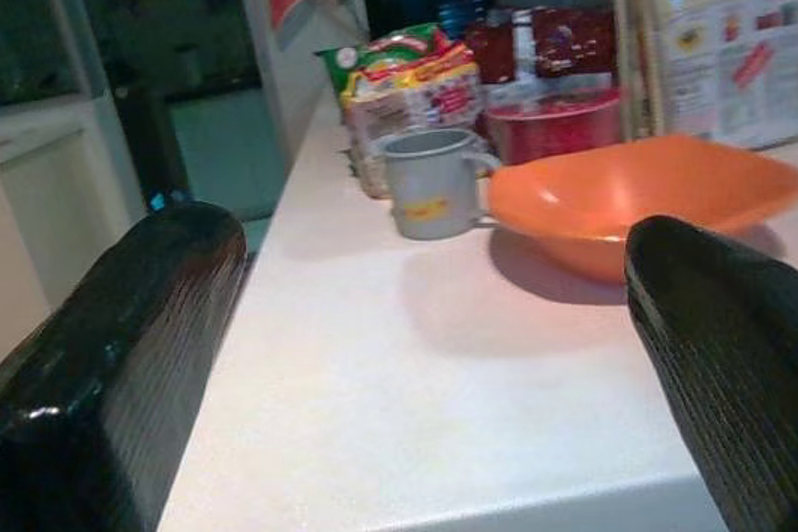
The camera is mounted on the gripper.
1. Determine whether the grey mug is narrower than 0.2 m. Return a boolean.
True
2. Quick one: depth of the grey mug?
0.500 m.
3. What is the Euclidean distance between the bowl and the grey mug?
0.159 m.
